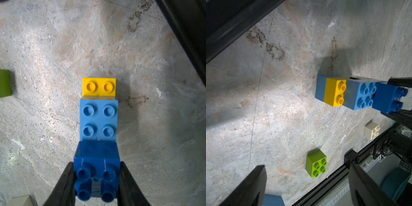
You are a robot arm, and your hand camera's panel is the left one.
The sideways and vertical offset from the gripper's axis to the dark blue brick near <96, 153> is 0 cm to the right and 2 cm up.
My fingers reach the half-built giraffe near <98, 119> once I move 0 cm to the right, 3 cm up and 1 cm forward.
